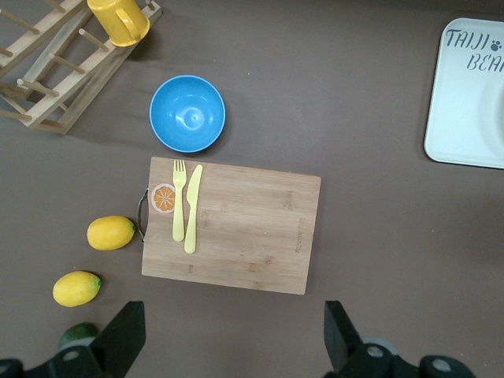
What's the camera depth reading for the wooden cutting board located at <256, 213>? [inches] 23.1 in
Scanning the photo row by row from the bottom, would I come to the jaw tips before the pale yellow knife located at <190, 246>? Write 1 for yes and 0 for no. 1
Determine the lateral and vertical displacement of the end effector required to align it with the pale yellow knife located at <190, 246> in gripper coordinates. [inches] 4.6 in left and 3.2 in down
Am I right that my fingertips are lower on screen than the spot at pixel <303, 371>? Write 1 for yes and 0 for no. 0
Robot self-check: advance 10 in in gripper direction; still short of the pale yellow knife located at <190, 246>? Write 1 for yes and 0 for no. 1
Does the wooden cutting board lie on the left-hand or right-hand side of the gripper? right
